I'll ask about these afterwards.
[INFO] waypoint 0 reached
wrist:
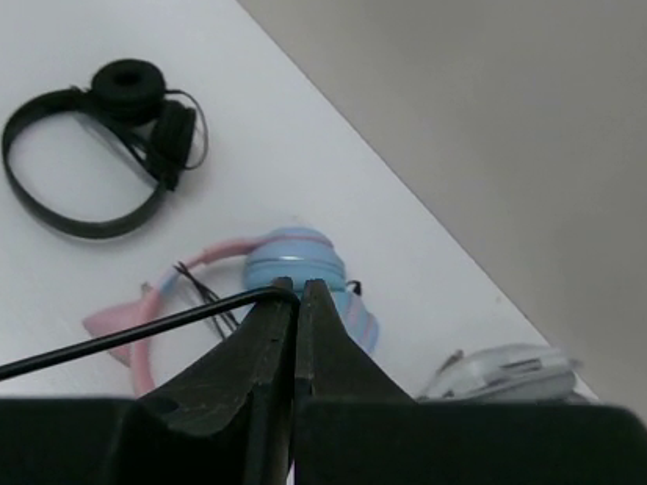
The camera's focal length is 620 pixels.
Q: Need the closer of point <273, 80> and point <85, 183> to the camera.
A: point <85, 183>
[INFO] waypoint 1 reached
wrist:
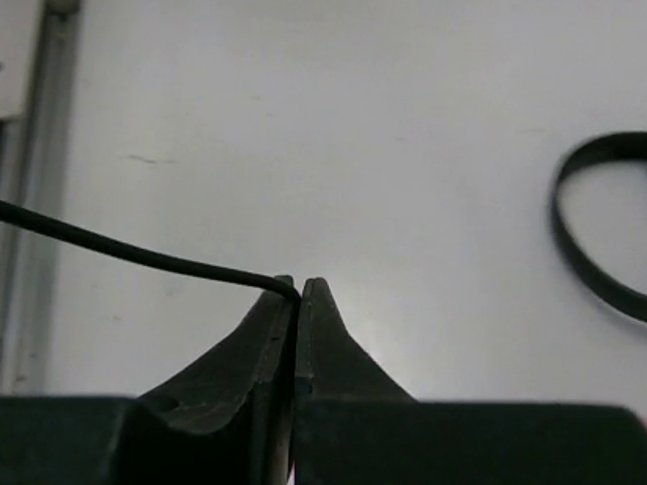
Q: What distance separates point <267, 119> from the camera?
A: 509 mm
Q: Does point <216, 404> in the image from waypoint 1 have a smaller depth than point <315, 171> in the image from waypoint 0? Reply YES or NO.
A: YES
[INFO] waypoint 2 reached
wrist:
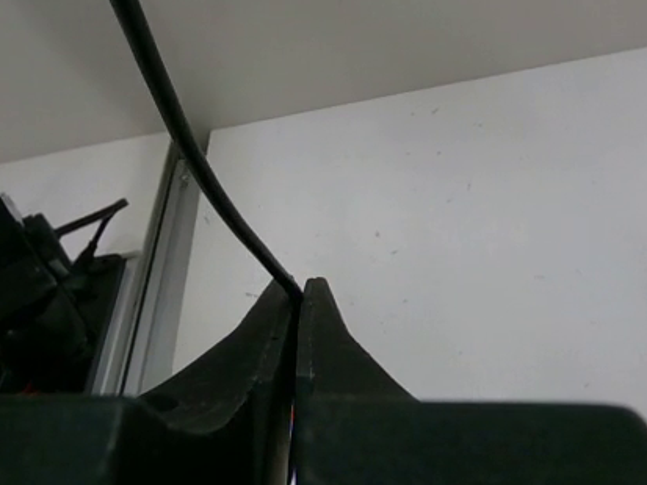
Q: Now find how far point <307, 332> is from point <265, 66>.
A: 561 mm
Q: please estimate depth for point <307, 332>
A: 105 mm
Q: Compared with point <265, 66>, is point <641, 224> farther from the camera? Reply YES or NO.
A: NO
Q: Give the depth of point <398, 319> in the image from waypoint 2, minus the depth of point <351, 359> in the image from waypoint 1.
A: 342 mm
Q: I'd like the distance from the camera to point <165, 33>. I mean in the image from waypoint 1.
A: 580 mm
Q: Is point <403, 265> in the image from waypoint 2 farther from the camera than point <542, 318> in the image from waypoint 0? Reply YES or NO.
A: NO
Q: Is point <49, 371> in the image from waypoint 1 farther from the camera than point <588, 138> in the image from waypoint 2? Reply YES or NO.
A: NO
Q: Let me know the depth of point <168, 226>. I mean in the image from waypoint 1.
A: 460 mm
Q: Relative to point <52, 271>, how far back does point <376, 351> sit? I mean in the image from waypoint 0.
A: 84 mm
